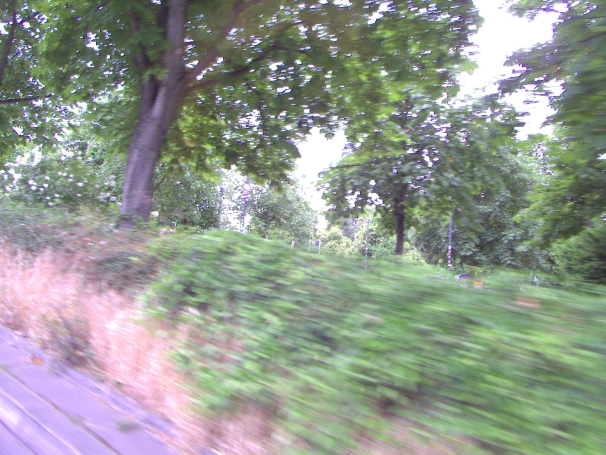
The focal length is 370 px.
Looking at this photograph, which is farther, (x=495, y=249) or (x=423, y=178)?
(x=495, y=249)

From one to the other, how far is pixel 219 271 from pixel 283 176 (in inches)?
202

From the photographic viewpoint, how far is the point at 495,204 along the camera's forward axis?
19.9 m

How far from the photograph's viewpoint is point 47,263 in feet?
13.7

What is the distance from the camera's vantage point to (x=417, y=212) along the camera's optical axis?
13121 millimetres

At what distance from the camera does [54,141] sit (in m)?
9.51

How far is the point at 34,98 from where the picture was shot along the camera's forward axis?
9.60 meters

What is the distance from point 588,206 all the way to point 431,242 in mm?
12584

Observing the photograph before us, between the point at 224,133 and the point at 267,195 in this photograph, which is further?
the point at 267,195

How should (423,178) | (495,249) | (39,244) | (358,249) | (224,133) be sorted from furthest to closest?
(358,249) → (495,249) → (423,178) → (224,133) → (39,244)

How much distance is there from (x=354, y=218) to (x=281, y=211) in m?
10.4

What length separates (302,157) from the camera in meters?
6.06

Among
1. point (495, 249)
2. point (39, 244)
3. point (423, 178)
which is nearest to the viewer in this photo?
point (39, 244)

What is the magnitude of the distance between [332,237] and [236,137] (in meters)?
49.0

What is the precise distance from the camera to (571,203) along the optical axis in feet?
33.3

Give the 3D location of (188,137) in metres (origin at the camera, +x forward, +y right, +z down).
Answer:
(8.79, -2.65, -2.01)

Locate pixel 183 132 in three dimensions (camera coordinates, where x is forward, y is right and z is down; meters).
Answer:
(8.84, -2.77, -2.12)

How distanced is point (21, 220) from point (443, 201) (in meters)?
9.04

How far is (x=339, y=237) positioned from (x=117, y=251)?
5477 cm

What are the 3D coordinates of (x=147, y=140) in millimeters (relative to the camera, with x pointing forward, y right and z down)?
(5346, -2181, -1164)

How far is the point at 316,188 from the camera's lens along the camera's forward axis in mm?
9746

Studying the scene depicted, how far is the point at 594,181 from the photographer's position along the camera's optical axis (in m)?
8.94

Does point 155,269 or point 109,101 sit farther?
point 109,101
